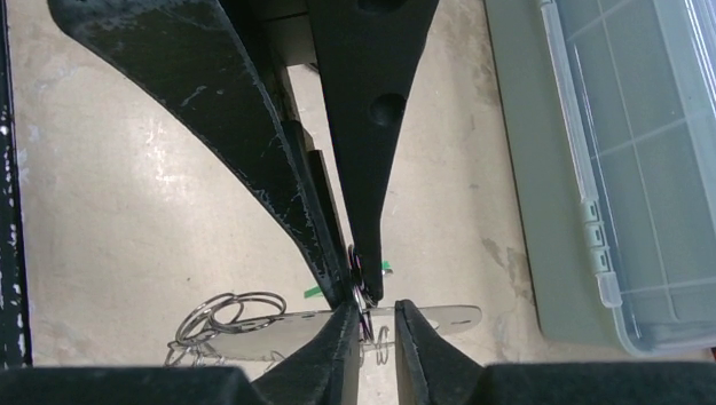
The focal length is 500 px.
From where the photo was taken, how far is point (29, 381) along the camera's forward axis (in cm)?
3.4

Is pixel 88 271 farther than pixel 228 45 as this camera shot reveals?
Yes

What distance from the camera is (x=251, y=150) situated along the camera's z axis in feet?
0.35

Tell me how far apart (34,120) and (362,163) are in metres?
0.34

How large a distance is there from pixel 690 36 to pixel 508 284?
0.838 ft

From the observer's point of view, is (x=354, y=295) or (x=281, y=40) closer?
(x=281, y=40)

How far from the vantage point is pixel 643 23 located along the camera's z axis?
363mm

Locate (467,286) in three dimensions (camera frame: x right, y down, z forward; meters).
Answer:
(0.102, 0.077, 0.454)

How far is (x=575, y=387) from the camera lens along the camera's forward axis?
32mm

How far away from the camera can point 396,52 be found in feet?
0.28

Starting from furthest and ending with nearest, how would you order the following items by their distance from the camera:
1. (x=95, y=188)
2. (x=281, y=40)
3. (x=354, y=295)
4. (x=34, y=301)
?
1. (x=95, y=188)
2. (x=34, y=301)
3. (x=354, y=295)
4. (x=281, y=40)

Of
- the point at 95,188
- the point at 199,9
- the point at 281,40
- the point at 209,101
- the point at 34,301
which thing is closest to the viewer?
the point at 199,9

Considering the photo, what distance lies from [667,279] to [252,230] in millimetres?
309

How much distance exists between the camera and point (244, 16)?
89 mm

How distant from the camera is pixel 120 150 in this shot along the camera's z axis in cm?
37.7

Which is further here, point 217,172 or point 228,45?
point 217,172

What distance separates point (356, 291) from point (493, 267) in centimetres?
34.4

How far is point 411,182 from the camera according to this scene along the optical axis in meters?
0.46

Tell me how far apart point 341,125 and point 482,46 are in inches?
19.20

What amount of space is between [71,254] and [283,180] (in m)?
0.29

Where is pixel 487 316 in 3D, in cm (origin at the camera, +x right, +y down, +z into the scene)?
(12.0, 10.5, 45.3)

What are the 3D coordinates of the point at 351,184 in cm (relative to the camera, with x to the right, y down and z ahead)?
(-0.1, -0.4, 12.0)

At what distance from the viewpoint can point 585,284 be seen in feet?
1.30
